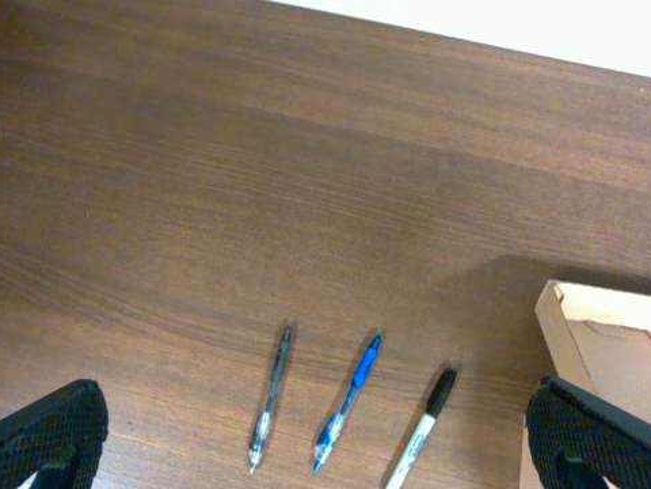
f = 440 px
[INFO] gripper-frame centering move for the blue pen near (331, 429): right 0.009 m; down 0.280 m
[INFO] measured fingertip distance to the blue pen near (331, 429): 0.367 m
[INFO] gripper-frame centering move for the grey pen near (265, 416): left 0.057 m; down 0.272 m
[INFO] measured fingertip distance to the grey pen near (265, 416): 0.371 m
